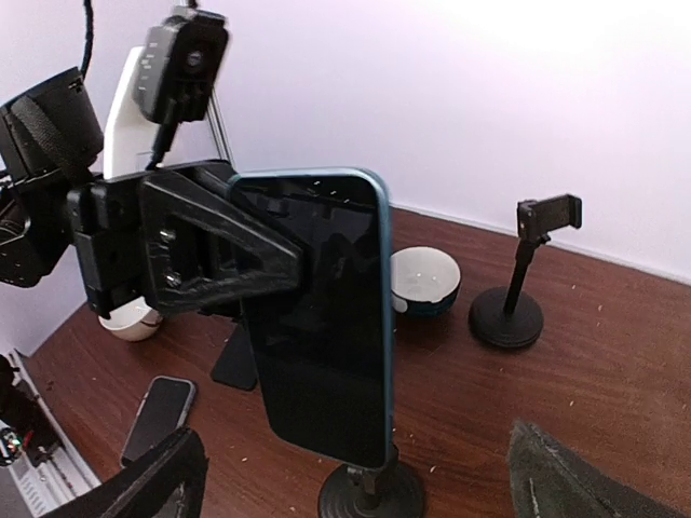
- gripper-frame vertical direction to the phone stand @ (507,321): down
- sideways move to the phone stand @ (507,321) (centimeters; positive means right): +21.7
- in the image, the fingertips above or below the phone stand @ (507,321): below
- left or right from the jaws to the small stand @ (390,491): right
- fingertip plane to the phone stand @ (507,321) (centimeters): 33.9
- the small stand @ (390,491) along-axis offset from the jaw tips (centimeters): 14.0
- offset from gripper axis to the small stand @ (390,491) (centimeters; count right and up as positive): (+3.9, -27.0)
